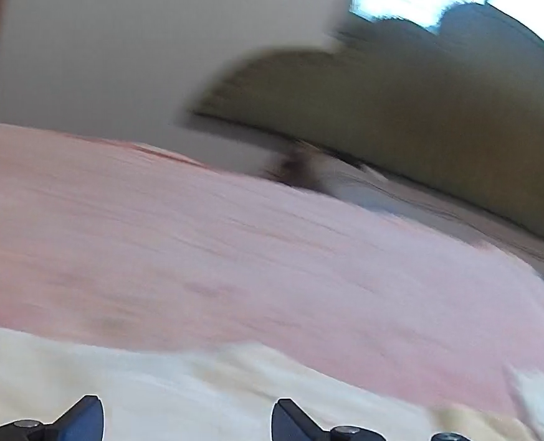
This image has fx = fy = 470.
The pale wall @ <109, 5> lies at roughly 1.38 m from the camera.
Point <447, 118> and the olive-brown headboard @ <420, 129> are 0.12 m apart.
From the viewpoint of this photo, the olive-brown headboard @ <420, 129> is 1.64 m away.
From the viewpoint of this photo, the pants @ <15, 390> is 0.24 m away.
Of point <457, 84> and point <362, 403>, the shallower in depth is point <362, 403>.
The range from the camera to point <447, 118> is 1.64 m.
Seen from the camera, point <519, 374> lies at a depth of 0.53 m.
